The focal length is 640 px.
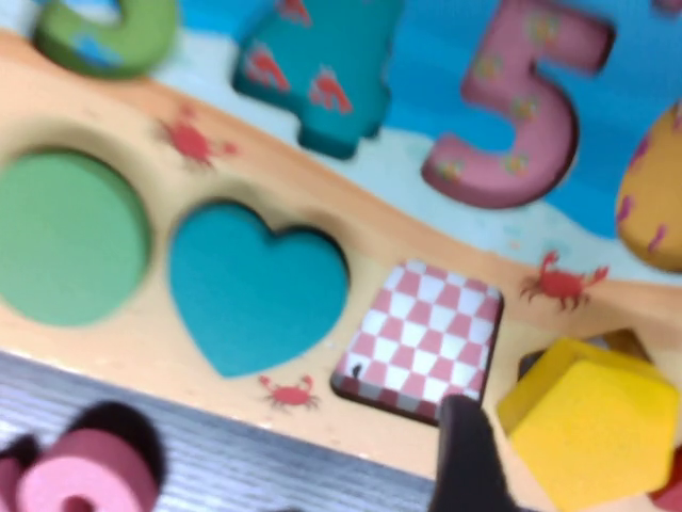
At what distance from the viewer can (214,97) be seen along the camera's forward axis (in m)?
0.123

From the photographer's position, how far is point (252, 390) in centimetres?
14.2

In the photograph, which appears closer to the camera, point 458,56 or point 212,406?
point 458,56

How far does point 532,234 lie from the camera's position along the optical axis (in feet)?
0.428

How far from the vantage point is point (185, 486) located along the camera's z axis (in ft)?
0.513

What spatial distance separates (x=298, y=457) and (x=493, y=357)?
0.052 metres

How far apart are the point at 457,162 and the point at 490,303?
32 mm

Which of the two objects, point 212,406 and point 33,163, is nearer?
point 33,163

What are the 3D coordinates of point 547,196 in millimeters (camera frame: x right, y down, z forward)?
(43, -13, 128)

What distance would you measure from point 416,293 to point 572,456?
45mm

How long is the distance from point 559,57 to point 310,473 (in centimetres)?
10.6

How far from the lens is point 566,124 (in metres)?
0.127

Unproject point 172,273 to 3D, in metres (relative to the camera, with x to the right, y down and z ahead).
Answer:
(-0.032, 0.002, 0.128)

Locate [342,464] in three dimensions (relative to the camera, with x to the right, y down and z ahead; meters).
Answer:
(0.002, 0.048, 0.154)

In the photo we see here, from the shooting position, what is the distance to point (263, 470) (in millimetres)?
155

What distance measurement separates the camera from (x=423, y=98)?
0.402 ft

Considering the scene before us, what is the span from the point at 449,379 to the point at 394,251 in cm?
3.4

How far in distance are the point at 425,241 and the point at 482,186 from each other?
0.016 m

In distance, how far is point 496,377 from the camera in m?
0.140

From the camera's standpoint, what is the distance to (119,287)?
0.424 ft
